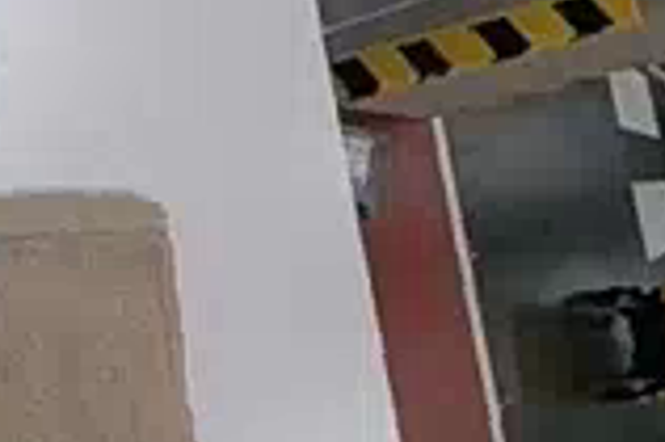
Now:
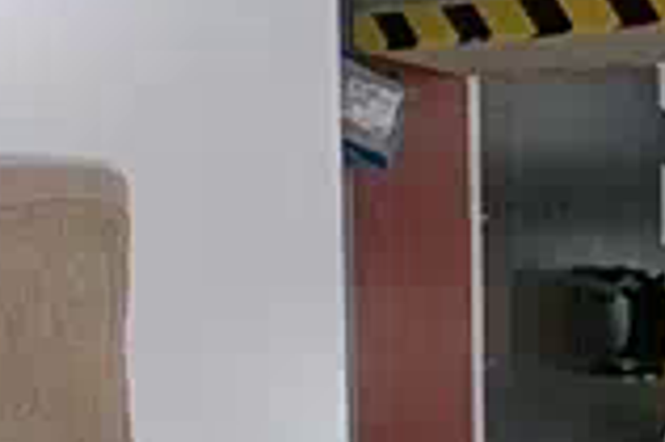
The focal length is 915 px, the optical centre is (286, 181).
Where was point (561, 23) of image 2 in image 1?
[518, 43]
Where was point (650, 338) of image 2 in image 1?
[655, 355]
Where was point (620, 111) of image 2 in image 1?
[581, 135]
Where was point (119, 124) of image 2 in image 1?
[108, 113]
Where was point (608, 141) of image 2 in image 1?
[576, 165]
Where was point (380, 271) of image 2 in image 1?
[380, 324]
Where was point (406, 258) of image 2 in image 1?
[403, 308]
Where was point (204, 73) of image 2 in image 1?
[192, 57]
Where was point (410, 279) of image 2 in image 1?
[411, 329]
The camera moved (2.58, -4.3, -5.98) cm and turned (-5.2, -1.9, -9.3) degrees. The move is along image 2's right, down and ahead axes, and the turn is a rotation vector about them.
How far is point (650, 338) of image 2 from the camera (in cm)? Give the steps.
Same point in image 1: (655, 355)
Lens distortion: small
Without the rotation = (655, 355) rotated by (5.2, 1.9, 9.3) degrees = (658, 332)
Shift in x = 658 − 650 = 8 px, too small to triangulate
Estimated depth ≈ 458.6 cm
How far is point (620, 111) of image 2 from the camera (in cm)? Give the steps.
Same point in image 1: (581, 135)
Lens distortion: small
Without the rotation = (581, 135) rotated by (5.2, 1.9, 9.3) degrees = (627, 102)
Shift in y = 102 − 111 = -9 px, too small to triangulate
Estimated depth ≈ 523.5 cm
